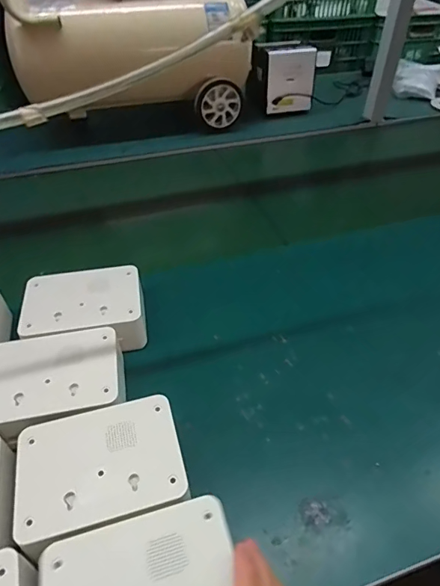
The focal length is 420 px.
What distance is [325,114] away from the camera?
1.057 m

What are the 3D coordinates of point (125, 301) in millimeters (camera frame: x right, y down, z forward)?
(-113, 10, 503)

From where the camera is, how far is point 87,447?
376 millimetres

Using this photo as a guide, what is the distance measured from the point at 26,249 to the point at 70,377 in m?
0.434

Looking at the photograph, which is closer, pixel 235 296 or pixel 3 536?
pixel 3 536

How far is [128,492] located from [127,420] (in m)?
0.066

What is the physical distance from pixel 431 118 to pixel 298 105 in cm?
34.7

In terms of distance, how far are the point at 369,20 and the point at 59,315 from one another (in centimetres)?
165.8

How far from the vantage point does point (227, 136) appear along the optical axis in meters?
0.967

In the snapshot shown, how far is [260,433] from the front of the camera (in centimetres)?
44.2

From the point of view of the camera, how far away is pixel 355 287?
0.604 m

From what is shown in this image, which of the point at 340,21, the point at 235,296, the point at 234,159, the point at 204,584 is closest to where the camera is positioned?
the point at 204,584

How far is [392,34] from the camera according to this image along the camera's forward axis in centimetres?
90.1

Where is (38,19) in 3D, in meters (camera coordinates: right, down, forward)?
(-0.350, -0.529, 0.811)

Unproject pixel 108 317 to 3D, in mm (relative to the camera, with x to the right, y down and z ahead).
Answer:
(-130, 28, 489)

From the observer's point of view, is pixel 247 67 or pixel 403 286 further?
pixel 247 67

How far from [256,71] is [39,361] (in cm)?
89.7

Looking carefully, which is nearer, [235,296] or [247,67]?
[235,296]

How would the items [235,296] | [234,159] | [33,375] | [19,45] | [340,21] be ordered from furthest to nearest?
[340,21]
[234,159]
[19,45]
[235,296]
[33,375]

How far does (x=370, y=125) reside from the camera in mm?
1015

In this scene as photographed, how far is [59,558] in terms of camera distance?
0.315 meters

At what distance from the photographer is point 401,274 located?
61.8cm

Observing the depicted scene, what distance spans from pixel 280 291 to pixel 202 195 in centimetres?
32.6
